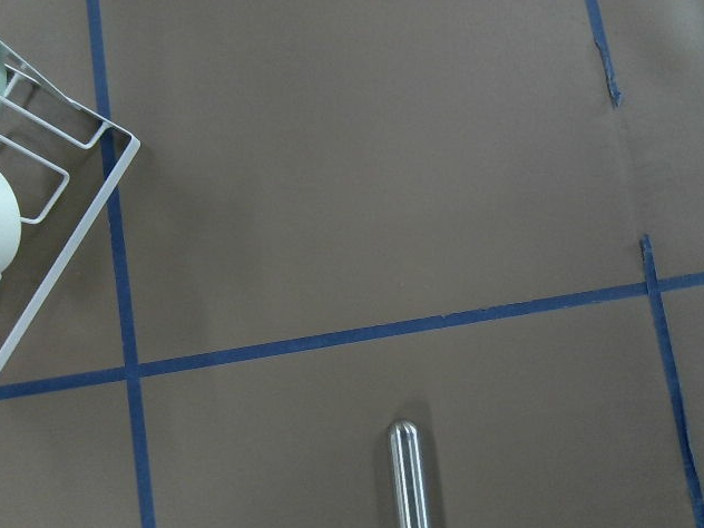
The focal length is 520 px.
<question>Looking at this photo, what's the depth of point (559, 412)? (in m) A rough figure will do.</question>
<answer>approximately 0.39 metres</answer>
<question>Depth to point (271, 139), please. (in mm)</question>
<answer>approximately 403 millimetres</answer>
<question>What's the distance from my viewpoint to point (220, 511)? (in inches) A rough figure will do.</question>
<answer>approximately 15 inches</answer>
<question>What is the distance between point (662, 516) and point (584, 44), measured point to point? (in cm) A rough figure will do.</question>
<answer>approximately 37 centimetres</answer>
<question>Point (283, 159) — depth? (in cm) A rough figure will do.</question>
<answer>approximately 40 centimetres</answer>
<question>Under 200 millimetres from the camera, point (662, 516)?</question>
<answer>no</answer>
